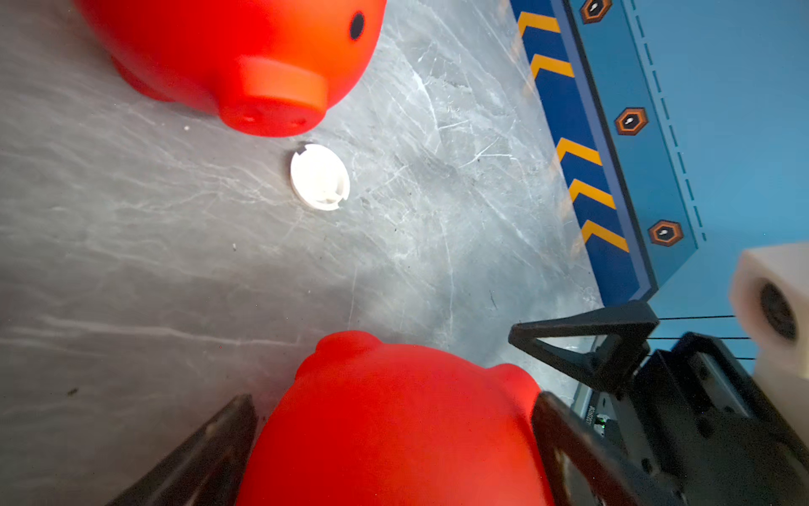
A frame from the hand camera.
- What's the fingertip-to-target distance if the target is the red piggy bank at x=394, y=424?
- 23 millimeters in a straight line.
